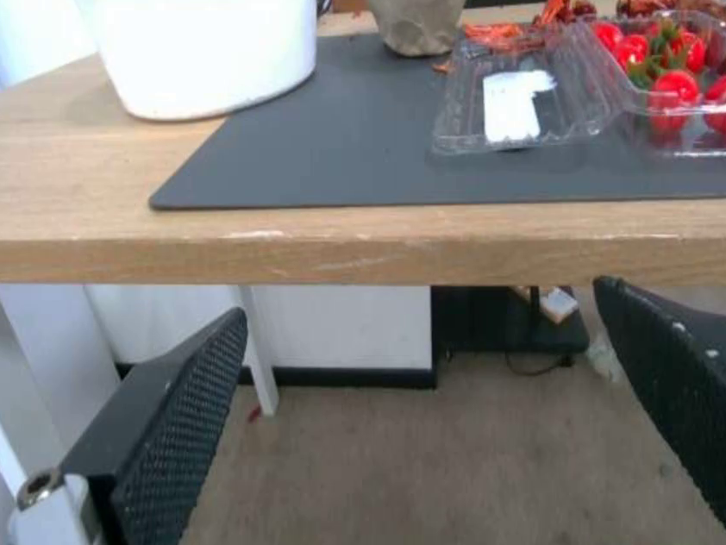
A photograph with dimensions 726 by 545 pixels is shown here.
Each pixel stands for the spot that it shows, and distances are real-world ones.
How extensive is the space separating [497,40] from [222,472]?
3.059 ft

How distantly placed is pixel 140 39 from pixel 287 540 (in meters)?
0.780

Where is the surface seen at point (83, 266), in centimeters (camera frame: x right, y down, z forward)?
(-15.9, -0.3, 24.4)

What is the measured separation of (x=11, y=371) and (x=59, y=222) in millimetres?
306

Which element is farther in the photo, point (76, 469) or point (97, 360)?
point (97, 360)

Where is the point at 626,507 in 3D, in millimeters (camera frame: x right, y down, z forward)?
(549, 367, 848)

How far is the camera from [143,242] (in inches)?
9.14

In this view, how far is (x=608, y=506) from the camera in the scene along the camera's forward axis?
85.2 centimetres

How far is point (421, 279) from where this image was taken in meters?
0.208

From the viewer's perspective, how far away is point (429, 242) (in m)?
0.201

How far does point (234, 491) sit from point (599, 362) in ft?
3.104

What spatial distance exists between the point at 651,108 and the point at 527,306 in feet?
3.479

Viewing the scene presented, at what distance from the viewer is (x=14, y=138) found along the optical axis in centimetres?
38.3

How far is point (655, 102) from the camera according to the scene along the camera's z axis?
0.207 metres

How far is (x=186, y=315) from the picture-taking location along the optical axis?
1131 mm

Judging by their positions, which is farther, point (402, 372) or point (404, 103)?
point (402, 372)

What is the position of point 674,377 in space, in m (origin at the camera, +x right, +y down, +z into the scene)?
(0.064, 0.016, 0.083)

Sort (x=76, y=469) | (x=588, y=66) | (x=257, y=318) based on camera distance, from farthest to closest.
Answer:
1. (x=257, y=318)
2. (x=588, y=66)
3. (x=76, y=469)

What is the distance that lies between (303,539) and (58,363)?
659 mm

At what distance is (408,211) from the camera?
220mm

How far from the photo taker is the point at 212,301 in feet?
3.629

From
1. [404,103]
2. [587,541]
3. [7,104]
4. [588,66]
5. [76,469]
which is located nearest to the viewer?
[76,469]

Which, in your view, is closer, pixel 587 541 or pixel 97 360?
pixel 587 541
